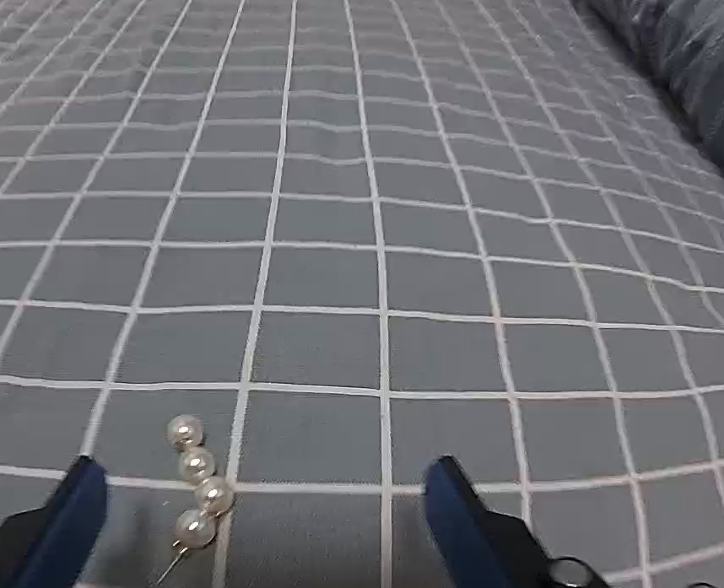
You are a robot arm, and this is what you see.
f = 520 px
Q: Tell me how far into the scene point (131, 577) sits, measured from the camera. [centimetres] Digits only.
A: 12.2
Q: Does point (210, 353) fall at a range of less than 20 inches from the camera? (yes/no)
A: yes
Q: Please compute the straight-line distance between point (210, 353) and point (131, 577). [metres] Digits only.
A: 0.084
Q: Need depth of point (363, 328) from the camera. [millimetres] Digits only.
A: 199
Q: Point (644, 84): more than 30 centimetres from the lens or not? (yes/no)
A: yes
